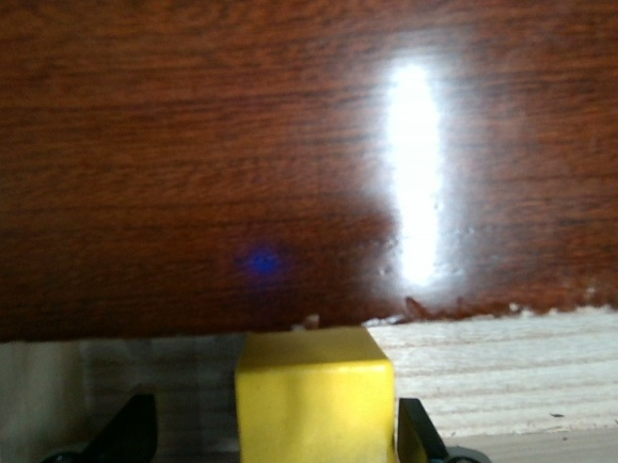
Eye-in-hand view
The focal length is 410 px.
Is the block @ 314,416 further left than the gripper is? No.
